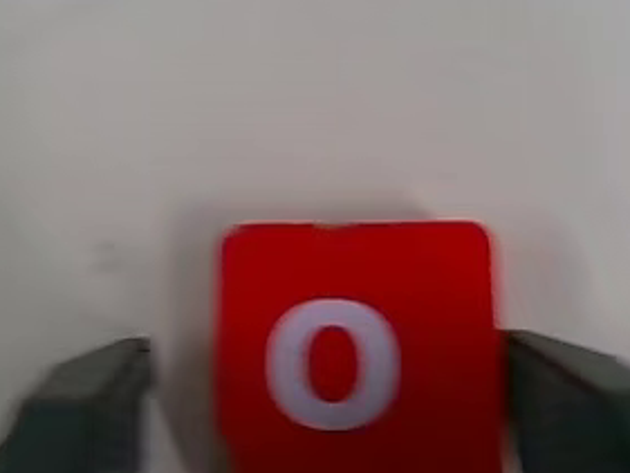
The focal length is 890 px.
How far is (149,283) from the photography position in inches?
4.23

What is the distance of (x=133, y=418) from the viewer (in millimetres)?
86

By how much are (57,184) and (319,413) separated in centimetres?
4.4

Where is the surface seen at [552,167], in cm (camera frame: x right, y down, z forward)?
(3.0, -0.9, 11.3)

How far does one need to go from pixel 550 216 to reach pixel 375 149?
23 mm

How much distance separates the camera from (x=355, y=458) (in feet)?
0.31

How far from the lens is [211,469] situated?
102 millimetres

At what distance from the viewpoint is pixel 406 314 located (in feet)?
0.33

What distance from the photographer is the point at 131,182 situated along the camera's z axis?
4.38 inches

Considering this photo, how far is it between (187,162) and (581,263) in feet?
0.17

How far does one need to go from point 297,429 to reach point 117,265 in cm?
3.1

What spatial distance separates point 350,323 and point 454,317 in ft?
0.04

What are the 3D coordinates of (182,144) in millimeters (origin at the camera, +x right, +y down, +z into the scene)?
(-17, -12, 113)

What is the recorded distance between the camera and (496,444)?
9.6cm

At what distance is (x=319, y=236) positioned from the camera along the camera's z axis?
10.2 cm

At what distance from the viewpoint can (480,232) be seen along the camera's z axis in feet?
0.34

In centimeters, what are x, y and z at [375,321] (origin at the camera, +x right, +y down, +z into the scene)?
(0.7, 1.0, 9.9)
